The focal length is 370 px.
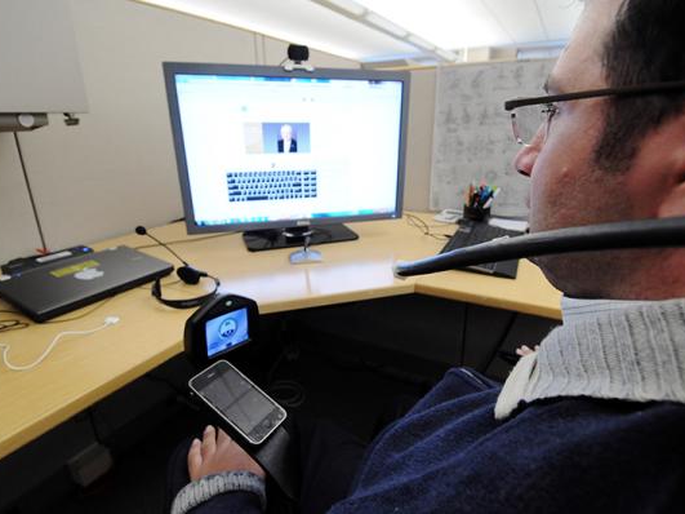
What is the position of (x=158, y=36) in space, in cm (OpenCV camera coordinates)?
(-54, -65, 110)

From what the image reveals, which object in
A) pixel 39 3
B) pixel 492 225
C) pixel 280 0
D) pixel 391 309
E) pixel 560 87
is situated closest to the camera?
pixel 560 87

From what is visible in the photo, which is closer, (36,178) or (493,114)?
(36,178)

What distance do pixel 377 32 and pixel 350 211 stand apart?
4840 mm

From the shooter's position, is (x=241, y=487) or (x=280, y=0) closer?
(x=241, y=487)

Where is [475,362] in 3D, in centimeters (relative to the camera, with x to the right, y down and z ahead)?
(53, 42, 148)

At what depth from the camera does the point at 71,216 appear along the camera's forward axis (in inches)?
39.3

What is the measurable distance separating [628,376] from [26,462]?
4.43ft

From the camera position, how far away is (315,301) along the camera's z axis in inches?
28.5

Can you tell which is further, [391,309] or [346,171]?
[391,309]

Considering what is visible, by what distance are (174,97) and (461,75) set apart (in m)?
0.85

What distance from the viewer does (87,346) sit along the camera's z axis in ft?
1.85

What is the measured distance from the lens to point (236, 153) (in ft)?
3.02

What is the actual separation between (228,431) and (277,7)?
178 inches

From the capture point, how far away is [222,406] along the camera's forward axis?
20.5 inches

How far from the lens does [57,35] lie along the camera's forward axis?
69cm

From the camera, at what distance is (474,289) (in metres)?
0.75

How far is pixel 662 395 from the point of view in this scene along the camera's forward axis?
232mm

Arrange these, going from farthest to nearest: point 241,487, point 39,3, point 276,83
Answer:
point 276,83, point 39,3, point 241,487

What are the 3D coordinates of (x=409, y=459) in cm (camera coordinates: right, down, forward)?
(7, 21, 39)

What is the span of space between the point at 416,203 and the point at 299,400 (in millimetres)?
884

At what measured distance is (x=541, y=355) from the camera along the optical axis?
34 cm

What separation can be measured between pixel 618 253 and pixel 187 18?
51.9 inches
